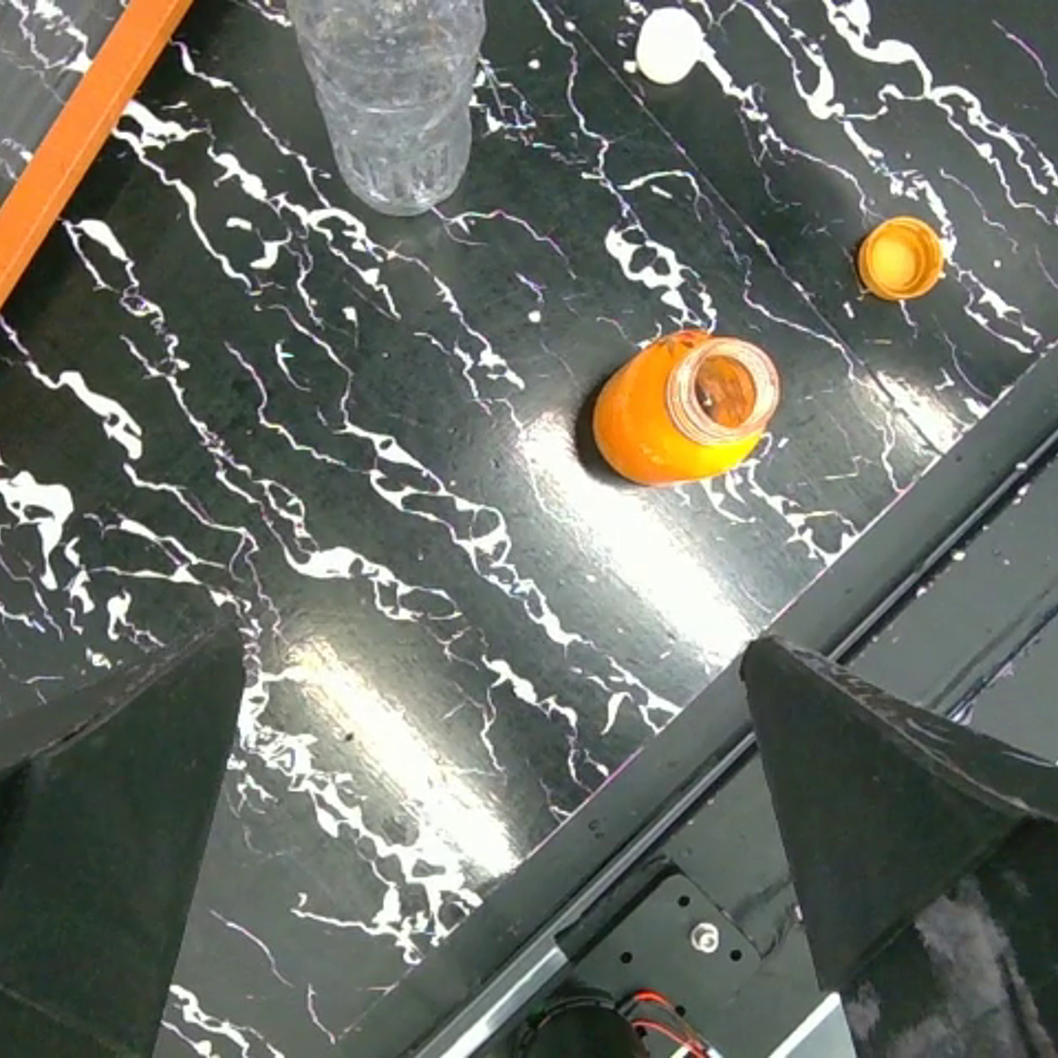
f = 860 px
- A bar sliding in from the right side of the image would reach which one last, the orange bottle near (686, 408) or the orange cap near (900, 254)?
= the orange bottle
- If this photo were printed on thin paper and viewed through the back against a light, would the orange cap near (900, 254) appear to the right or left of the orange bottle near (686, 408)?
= left
